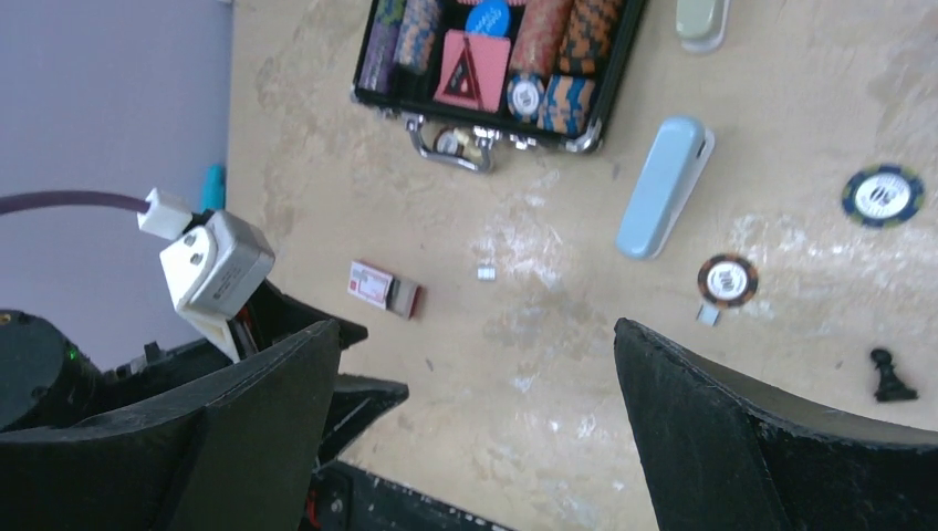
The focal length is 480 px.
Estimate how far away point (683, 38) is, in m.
0.342
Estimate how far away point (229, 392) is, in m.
0.088
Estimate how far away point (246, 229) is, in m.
0.242
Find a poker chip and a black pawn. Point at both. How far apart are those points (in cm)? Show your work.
Poker chip: pixel (884, 193), depth ≈ 29.8 cm
Black pawn: pixel (894, 392), depth ≈ 28.4 cm
Offset in the image plane ≈ 12.2 cm
Depth offset = 29.8 - 28.4 = 1.4 cm
Distance = √(offset in the image plane² + depth offset²) = √(12.2² + 1.4²) = 12.3 cm
